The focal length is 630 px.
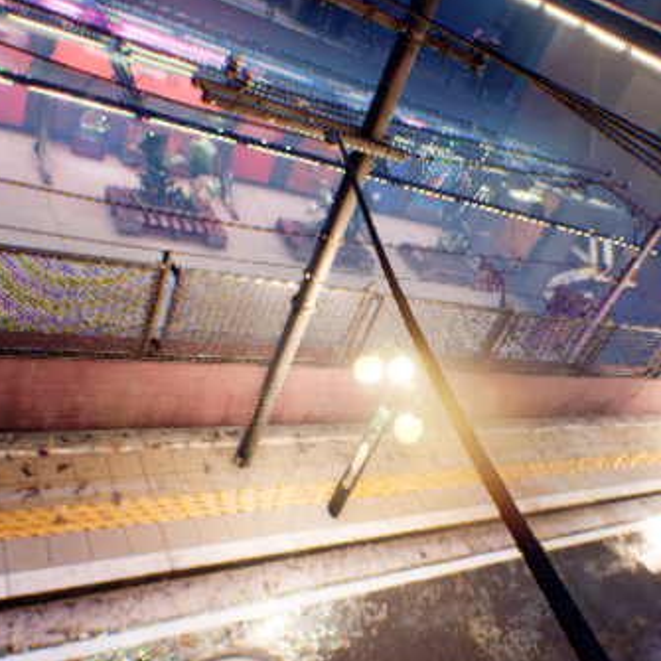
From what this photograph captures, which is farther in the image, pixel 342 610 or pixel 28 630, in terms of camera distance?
pixel 342 610

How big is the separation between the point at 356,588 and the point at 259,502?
4.97 feet

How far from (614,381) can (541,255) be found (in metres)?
23.3

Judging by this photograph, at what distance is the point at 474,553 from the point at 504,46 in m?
43.6

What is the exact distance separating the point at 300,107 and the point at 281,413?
4.11 m

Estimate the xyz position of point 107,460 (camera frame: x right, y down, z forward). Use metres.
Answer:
(-2.40, 1.48, 7.20)

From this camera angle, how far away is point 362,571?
7.28 m

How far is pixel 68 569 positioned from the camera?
5.97m

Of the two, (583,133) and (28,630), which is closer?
(28,630)

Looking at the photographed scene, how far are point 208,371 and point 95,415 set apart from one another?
129 centimetres

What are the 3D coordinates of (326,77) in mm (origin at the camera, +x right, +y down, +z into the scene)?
(51, -9898, 26612)

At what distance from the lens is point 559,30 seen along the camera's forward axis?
34.0 metres

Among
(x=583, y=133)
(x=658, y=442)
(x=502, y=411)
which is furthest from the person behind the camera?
(x=583, y=133)

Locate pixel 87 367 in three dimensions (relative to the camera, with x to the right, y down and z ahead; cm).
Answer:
(-247, 44, 694)

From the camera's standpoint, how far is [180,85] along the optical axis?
28542 mm

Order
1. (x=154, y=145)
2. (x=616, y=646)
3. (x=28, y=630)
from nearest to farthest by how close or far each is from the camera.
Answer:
(x=28, y=630)
(x=616, y=646)
(x=154, y=145)

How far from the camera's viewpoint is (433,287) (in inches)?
1219

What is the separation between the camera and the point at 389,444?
9.18 metres

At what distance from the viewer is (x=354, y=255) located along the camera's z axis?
28817 millimetres

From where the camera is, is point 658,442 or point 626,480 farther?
point 658,442

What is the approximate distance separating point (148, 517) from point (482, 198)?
1362 inches

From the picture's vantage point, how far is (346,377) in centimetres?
859

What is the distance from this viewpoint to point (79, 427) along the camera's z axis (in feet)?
24.2
